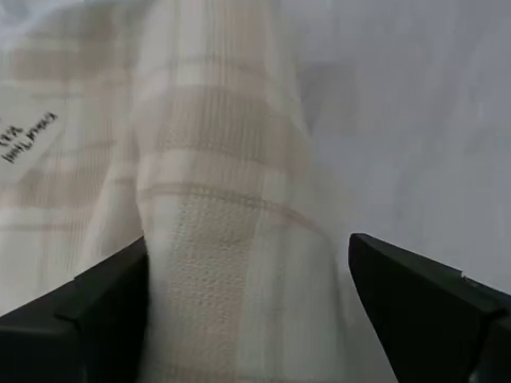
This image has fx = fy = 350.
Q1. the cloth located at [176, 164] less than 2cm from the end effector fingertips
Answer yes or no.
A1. no

